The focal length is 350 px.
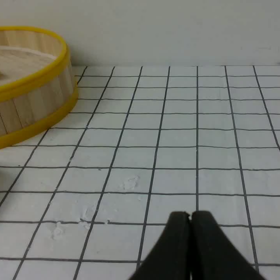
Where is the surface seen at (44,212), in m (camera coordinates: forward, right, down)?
(0.329, -0.086, 0.066)

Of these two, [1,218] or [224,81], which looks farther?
[224,81]

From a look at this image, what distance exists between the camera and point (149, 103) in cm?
48.9

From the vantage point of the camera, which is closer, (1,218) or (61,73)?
(1,218)

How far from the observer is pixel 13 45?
570 millimetres

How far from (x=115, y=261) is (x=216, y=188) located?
0.121m

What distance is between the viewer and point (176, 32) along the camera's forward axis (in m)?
0.557

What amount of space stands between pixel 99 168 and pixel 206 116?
15.9 cm

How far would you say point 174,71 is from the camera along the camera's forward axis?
56.9 cm

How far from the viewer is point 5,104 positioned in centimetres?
40.5

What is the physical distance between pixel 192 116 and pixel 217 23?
183 mm

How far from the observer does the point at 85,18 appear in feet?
1.841

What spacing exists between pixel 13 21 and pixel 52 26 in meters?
0.061

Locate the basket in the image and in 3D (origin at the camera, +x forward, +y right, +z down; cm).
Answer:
[5, 112], at (40.8, -14.9, -3.0)

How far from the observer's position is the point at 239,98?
485 mm

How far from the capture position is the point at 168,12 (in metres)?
0.541

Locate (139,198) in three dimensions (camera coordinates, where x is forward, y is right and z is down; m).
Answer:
(0.336, 0.000, 0.056)
